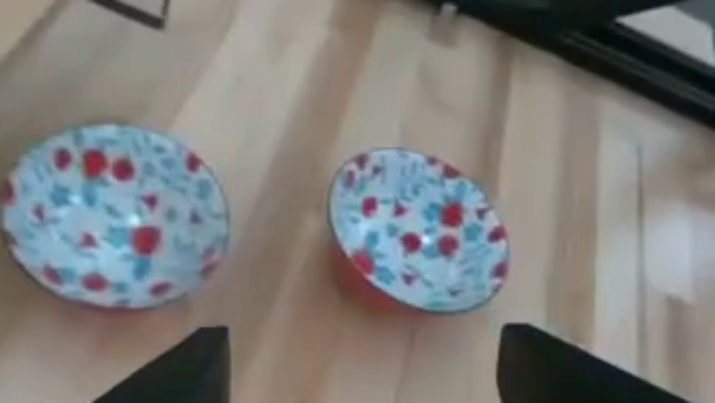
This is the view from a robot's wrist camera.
<question>Estimate the camera's range to the spot at pixel (261, 157). Answer in a sentence.</question>
<answer>From the viewpoint of this photo, the spot at pixel (261, 157) is 50 centimeters away.</answer>
<question>I want the one farther from the camera, the spot at pixel (694, 382) or the spot at pixel (642, 33). Answer in a sentence.</question>
<answer>In terms of distance to the camera, between the spot at pixel (694, 382) and the spot at pixel (642, 33) the larger belongs to the spot at pixel (642, 33).</answer>
<question>Distance from the spot at pixel (596, 100) to the spot at pixel (527, 321)? Answer in a sentence.</question>
<answer>Measured in 3D, the distance from the spot at pixel (527, 321) to the spot at pixel (596, 100) is 28 centimeters.</answer>
<question>What is the distance between the camera and the spot at pixel (527, 321)? Answer in a sentence.</question>
<answer>Looking through the camera, the spot at pixel (527, 321) is about 50 centimeters away.</answer>
<question>Which one is more distant from the lens: the spot at pixel (291, 150) or the spot at pixel (107, 356)? Answer in a sentence.</question>
<answer>Looking at the spot at pixel (291, 150) and the spot at pixel (107, 356), the one further back is the spot at pixel (291, 150).</answer>
<question>The spot at pixel (642, 33) and the spot at pixel (291, 150): distance? Answer in a sentence.</question>
<answer>The distance from the spot at pixel (642, 33) to the spot at pixel (291, 150) is 43 centimeters.</answer>
<question>Please report the distance between the lens and the spot at pixel (596, 100). Answer in a sentence.</question>
<answer>The spot at pixel (596, 100) appears at a camera distance of 69 centimeters.</answer>
<question>Let me check the distance from the spot at pixel (107, 356) to the spot at pixel (694, 382). Answer in a sentence.</question>
<answer>The distance separating the spot at pixel (107, 356) and the spot at pixel (694, 382) is roughly 41 centimeters.</answer>
